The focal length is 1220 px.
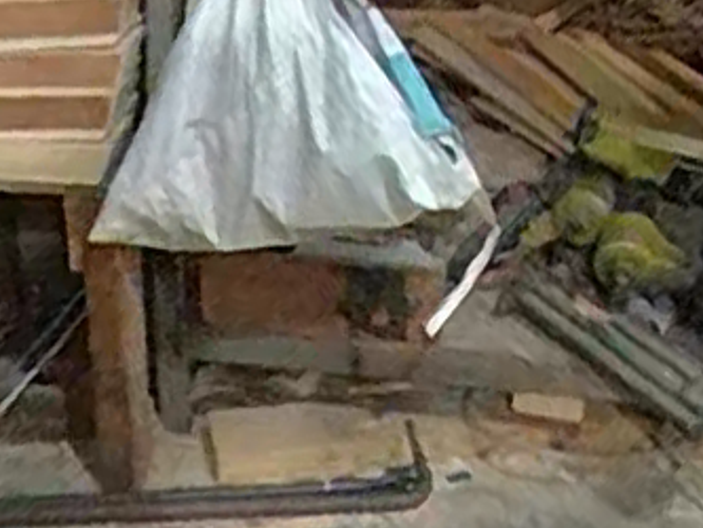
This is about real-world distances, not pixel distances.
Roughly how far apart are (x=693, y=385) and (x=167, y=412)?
20.08 inches

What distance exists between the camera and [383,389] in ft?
4.099

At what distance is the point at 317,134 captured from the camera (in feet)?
3.346

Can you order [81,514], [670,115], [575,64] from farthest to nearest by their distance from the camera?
[575,64] → [670,115] → [81,514]

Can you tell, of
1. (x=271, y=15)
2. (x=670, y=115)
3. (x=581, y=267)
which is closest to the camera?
(x=271, y=15)

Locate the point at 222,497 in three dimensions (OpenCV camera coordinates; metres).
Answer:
(-0.122, 0.220, 1.156)

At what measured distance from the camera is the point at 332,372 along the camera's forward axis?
4.066 ft

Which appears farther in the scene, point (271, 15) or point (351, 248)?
point (351, 248)

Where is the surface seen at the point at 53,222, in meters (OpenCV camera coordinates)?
(-0.317, -0.044, 1.290)

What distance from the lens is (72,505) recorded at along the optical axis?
1155 millimetres

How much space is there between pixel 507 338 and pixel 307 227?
0.927ft

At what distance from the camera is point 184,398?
1.233 metres

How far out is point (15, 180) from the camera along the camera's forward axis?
1024mm

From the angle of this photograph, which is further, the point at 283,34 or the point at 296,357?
the point at 296,357

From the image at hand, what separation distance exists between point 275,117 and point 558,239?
16.93 inches

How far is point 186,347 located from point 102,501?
0.562 ft

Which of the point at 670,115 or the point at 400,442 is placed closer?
the point at 400,442

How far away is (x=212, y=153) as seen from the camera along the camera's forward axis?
103.2 cm

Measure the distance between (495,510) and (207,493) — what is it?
0.273 meters

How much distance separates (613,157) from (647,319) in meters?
0.253

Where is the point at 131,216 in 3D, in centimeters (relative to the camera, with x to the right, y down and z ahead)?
(-18.7, -4.0, 103.2)

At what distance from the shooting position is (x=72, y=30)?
3.244ft

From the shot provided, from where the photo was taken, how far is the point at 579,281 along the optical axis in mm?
1282
